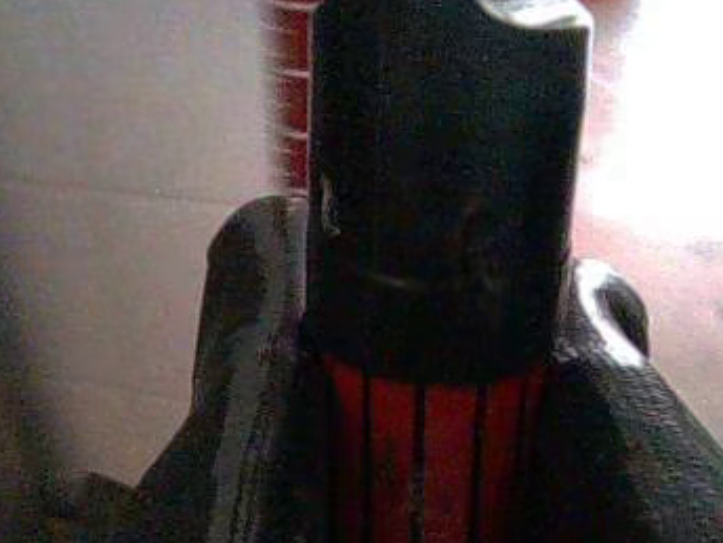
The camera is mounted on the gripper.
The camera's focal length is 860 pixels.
Operator: What distance is pixel 192,161 from the camera at, in cm? Roughly is fine. Reply in plain English.
Robot: About 68 cm from the camera.
Operator: How long would a straight line from pixel 465,491 to pixel 507,43 be, in cm? Roughly is fine. Reply in plain English.
Robot: ~4 cm
Operator: What is the depth value of pixel 507,43, in cm? Roughly is fine. Reply in plain English.
Robot: That's 6 cm.
